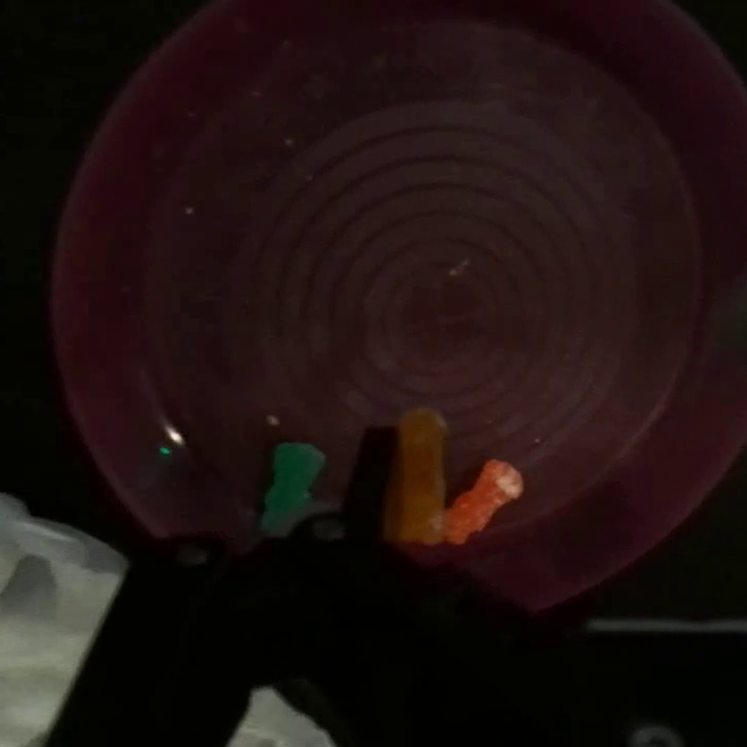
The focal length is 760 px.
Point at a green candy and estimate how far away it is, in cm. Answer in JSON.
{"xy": [293, 482], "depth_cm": 21.7}
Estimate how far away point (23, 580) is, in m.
0.21
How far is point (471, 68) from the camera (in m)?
0.18
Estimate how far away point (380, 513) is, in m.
0.12
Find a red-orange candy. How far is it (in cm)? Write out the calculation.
Pixel: (488, 501)
Edges: (440, 542), (514, 468)
Apparent size = sqrt((514 - 440)**2 + (542 - 468)**2) = 105 px
Actual size ~ 3.3 cm
Depth = focal length * actual size / apparent size = 760 * 3.3 / 105 = 23.9 cm
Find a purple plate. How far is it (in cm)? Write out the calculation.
Pixel: (434, 208)
Edges: (62, 221), (709, 322)
Apparent size = sqrt((709 - 62)**2 + (322 - 221)**2) = 655 px
Actual size ~ 16.9 cm
Depth = focal length * actual size / apparent size = 760 * 16.9 / 655 = 19.6 cm
